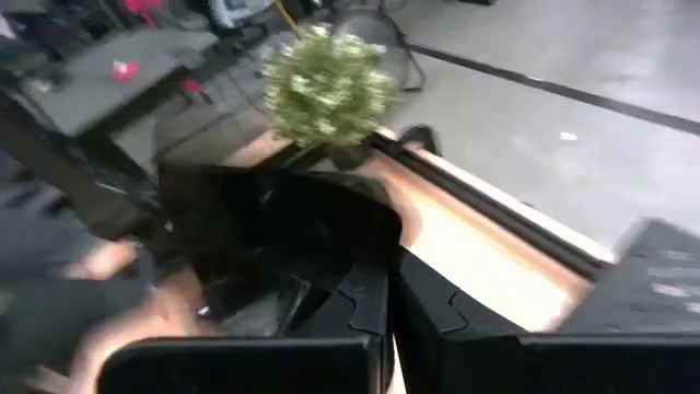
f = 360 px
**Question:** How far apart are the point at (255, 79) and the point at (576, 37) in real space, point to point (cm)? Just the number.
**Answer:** 239.5

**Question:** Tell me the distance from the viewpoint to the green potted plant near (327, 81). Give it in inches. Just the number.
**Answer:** 17.6

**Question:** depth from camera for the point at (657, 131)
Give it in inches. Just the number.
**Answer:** 56.7

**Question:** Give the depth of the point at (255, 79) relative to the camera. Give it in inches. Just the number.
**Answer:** 120.8

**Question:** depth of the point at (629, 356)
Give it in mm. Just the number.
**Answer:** 36

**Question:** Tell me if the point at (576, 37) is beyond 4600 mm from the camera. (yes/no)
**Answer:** No.

